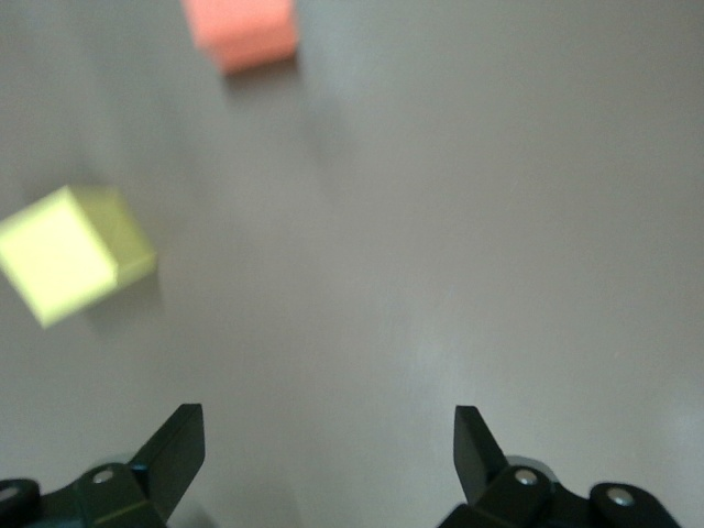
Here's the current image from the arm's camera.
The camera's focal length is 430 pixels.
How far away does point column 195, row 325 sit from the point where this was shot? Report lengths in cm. 35.0 cm
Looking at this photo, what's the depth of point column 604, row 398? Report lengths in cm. 37.5 cm
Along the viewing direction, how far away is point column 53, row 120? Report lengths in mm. 319 mm
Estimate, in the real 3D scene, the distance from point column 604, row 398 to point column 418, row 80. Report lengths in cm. 31.5 cm
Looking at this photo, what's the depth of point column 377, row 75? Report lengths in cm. 32.3 cm
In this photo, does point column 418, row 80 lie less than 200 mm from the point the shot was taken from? no
